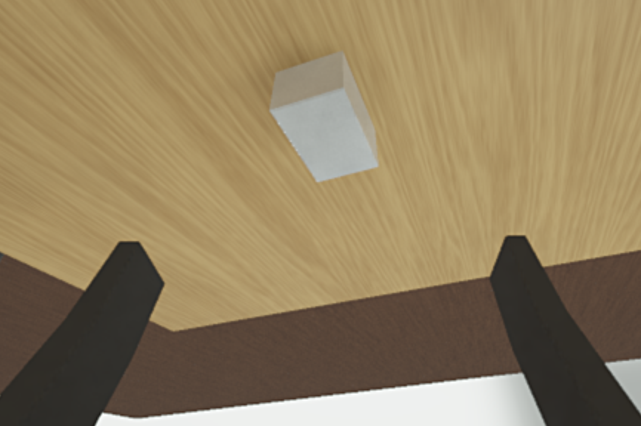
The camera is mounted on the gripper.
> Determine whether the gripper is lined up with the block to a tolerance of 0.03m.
yes
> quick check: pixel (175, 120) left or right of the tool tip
Left.
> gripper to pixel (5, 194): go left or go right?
Left.
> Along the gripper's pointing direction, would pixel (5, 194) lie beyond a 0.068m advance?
yes
